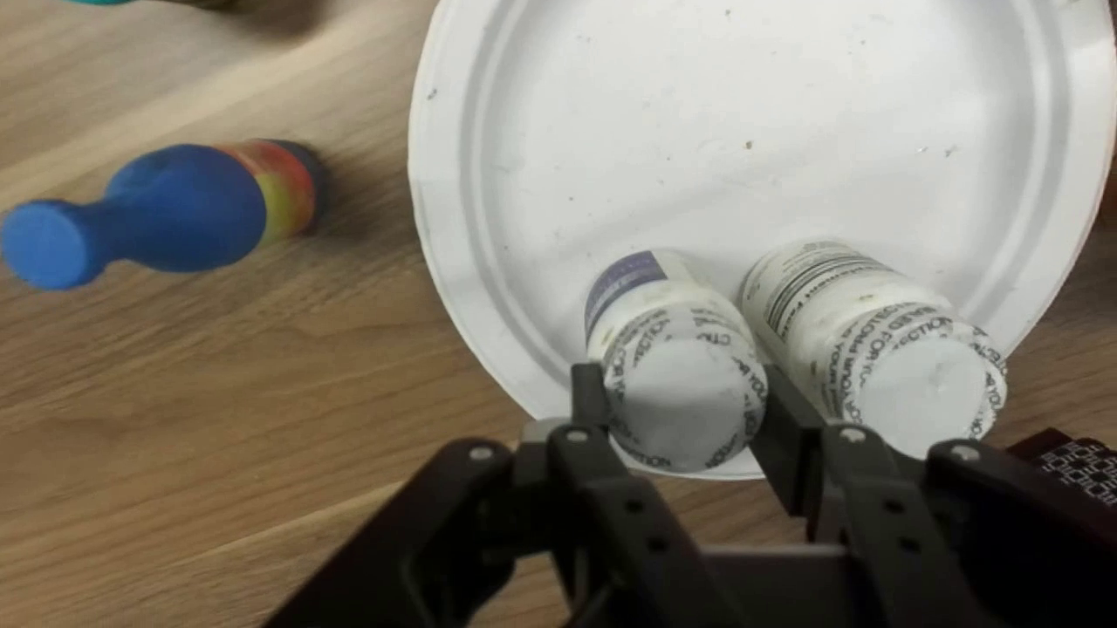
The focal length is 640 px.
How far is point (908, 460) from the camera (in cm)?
12.7
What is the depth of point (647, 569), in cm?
8.3
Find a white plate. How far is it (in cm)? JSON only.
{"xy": [716, 129], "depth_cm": 21.5}
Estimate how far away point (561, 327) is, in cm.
23.3
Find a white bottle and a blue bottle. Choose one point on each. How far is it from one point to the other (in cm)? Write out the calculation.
White bottle: pixel (668, 338), depth ≈ 14.6 cm
Blue bottle: pixel (203, 201), depth ≈ 15.4 cm
Difference in the image plane ≈ 11.5 cm
Depth difference = 15.4 − 14.6 = 0.8 cm
Total distance = √(difference in the image plane² + depth difference²) = √(11.5² + 0.8²) = 11.5 cm
